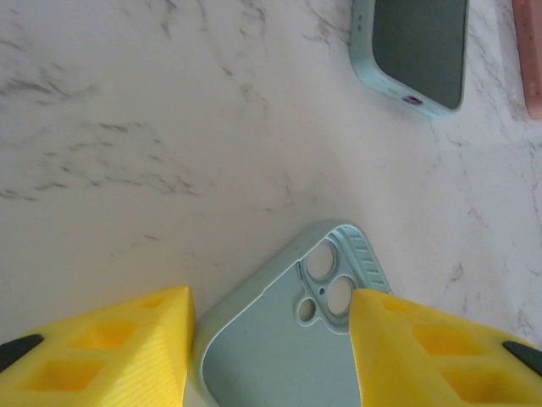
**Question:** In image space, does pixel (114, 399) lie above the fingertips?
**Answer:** no

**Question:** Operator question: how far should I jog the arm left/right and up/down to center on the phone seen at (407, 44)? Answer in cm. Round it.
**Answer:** 6 to the right, 6 up

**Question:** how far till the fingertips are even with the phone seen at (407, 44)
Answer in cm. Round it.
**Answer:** 9

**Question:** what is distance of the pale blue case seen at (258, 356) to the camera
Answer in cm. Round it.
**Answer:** 11

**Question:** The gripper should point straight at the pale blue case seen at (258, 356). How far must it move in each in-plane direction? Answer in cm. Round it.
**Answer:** 0 to the left, 2 down

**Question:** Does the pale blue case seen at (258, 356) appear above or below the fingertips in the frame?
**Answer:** below

